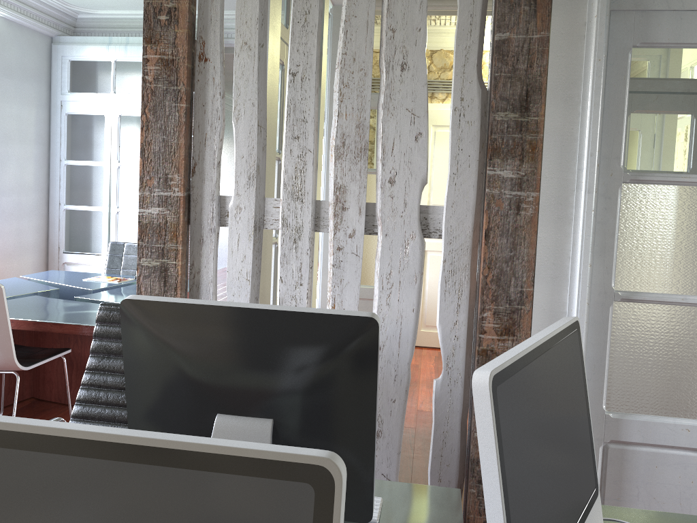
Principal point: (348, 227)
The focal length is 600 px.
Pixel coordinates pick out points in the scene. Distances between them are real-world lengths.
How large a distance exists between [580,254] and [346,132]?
0.92 m

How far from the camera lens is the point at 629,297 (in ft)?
6.83

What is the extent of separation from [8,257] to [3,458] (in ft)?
18.2

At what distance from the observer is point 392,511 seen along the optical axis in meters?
1.32

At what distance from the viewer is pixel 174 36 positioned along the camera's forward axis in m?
2.22

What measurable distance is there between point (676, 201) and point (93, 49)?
5296 millimetres

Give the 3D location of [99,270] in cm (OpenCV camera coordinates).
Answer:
(-240, 41, 581)

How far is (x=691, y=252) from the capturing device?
2.06m

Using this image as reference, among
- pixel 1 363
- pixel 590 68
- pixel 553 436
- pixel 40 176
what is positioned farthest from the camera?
pixel 40 176

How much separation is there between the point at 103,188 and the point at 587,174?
4.88 meters

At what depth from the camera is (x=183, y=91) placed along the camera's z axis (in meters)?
2.23

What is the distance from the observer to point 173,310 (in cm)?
110

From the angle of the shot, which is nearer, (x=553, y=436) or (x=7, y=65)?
(x=553, y=436)

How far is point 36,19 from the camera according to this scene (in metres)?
5.43

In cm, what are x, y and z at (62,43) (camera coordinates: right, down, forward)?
(-272, -175, 574)

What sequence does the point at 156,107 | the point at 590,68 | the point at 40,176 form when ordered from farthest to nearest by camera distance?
the point at 40,176 > the point at 156,107 > the point at 590,68

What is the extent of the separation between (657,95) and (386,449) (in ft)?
5.16

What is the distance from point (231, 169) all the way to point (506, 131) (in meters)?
9.36

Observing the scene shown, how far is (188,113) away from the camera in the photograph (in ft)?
7.39

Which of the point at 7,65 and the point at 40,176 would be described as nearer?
the point at 7,65

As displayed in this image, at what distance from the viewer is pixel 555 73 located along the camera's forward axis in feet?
6.69

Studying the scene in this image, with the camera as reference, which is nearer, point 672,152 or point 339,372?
point 339,372

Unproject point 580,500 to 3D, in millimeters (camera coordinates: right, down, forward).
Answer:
(385, 454, 1002)
